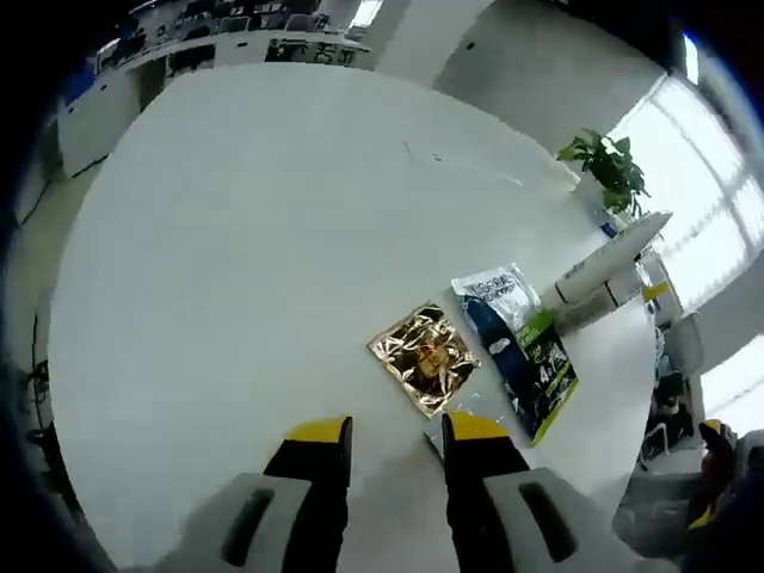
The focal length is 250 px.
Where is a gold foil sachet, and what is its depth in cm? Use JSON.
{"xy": [423, 351], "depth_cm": 16.5}
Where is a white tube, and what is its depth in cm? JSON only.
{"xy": [561, 297], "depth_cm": 21.1}
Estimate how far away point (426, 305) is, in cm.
18.6
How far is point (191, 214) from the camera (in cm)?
14.2
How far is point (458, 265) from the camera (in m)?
0.221
